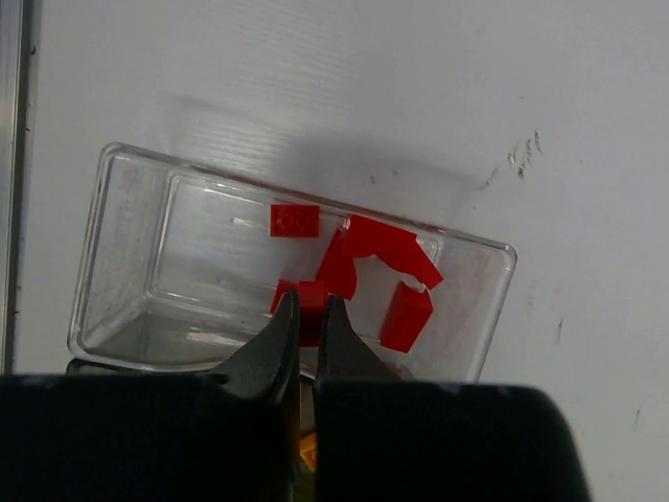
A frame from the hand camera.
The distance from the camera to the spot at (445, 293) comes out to 0.231 meters.
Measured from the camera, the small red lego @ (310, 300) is 0.132 meters away.
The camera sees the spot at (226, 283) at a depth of 0.217 meters.
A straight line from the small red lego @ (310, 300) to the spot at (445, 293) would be 0.122 meters long.
